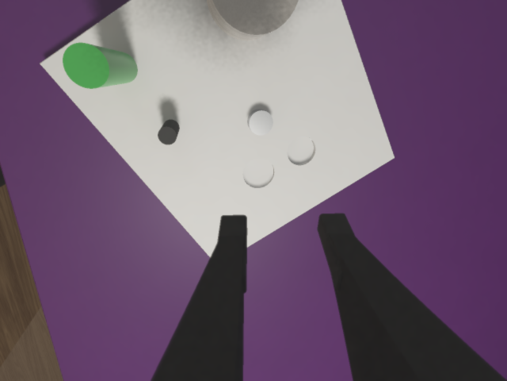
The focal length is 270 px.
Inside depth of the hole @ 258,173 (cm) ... 0.3
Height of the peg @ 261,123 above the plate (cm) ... 0.9
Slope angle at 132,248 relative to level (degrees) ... 0
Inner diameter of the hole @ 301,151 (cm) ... 2.5
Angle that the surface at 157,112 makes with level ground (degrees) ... 0
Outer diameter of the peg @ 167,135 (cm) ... 1.2
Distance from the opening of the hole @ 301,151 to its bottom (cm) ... 0.4
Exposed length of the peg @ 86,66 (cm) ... 6.3
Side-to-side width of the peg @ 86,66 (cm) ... 1.9
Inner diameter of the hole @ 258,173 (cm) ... 2.7
